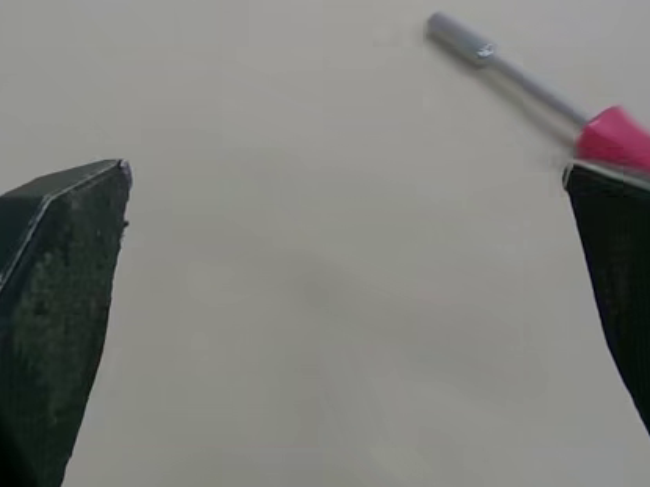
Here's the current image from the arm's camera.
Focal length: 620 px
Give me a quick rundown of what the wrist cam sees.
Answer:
Two dark gripper fingers sit open at the left and right edges over a plain, pale surface. A tool with a grey metal shaft and a pink handle lies at the upper right, with its handle running out of frame. The area between the fingers is empty apart from the end of that tool near the top.
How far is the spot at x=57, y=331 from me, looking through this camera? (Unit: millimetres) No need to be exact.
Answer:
69
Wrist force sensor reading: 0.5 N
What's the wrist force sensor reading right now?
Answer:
0.5 N
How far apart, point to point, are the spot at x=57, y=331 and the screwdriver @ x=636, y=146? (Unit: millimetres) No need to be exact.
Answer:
187
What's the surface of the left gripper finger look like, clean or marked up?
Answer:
Scuffed, with worn pale edges
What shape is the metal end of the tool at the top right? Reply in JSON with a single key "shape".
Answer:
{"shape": "cylindrical"}
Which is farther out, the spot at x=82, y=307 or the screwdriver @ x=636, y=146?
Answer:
screwdriver @ x=636, y=146
